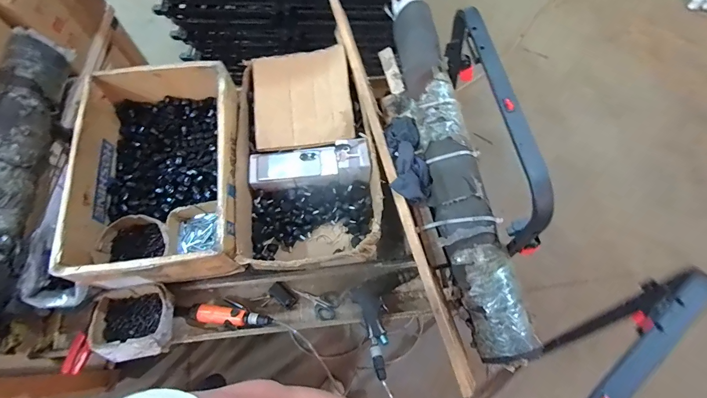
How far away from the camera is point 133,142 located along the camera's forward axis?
3.168ft

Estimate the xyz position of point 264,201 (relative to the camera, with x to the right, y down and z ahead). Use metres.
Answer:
(-0.231, 0.006, 0.910)

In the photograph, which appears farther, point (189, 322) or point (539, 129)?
point (539, 129)

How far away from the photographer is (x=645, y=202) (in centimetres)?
169.4

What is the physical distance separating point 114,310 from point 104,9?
103.4 cm

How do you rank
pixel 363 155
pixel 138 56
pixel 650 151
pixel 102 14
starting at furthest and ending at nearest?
pixel 650 151 → pixel 138 56 → pixel 102 14 → pixel 363 155

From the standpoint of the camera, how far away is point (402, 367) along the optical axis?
4.551 feet

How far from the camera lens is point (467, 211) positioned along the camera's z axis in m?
0.731

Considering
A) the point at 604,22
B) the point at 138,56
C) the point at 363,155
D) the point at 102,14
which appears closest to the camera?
the point at 363,155

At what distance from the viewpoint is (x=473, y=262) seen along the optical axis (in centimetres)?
69.2

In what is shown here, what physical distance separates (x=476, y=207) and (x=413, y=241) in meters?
0.152

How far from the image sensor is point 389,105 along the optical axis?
2.913 ft

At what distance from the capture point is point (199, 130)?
1.002m

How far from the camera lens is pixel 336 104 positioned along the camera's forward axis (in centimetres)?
91.4

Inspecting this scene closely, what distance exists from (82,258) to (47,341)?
253 millimetres

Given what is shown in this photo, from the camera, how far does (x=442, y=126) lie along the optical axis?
2.644ft

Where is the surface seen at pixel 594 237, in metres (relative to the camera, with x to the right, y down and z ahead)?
(1.243, 0.200, 1.806)

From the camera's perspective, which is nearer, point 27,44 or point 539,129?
point 27,44

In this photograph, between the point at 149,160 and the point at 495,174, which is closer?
the point at 149,160

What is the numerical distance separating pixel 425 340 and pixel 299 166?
924 mm

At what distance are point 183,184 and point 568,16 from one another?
235.0 centimetres

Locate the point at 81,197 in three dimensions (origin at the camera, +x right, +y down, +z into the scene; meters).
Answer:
(-0.618, -0.003, 0.795)

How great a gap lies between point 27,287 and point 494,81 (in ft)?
3.538
